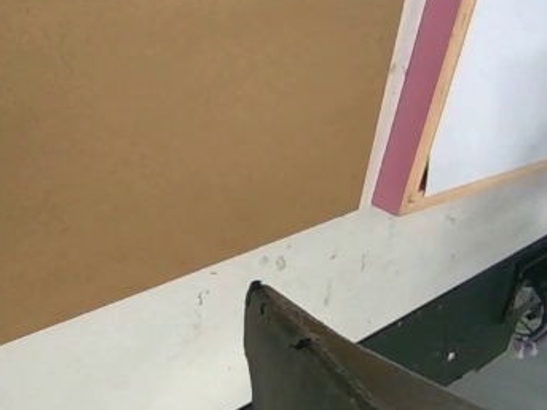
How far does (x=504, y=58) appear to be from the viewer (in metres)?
0.511

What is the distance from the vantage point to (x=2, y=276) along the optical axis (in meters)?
0.271

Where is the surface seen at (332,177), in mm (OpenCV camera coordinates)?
(32, -15, 417)

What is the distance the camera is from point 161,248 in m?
0.336

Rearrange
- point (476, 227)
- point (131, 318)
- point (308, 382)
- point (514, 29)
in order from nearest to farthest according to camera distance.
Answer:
point (308, 382) → point (131, 318) → point (514, 29) → point (476, 227)

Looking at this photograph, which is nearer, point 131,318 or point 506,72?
point 131,318

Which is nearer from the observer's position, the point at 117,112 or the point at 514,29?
the point at 117,112

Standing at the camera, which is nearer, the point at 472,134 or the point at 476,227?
the point at 472,134

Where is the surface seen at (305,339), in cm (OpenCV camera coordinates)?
(0.4, 2.1, 10.9)

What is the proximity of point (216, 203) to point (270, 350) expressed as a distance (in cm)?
23.0

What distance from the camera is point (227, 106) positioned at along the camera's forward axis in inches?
12.94

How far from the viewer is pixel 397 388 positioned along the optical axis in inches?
3.67

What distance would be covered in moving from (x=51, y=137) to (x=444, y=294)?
16.93 inches

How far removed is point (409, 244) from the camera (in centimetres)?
53.1

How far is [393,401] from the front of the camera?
88 millimetres

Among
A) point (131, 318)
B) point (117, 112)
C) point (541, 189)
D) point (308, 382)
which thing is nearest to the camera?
point (308, 382)

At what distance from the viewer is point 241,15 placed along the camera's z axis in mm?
311

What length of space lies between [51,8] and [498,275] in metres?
0.536

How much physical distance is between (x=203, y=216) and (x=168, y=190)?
0.107 ft

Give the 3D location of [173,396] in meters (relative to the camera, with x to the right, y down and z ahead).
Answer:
(-0.059, 0.112, 0.399)

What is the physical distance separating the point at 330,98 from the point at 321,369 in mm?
298

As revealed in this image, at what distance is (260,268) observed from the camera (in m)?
0.408
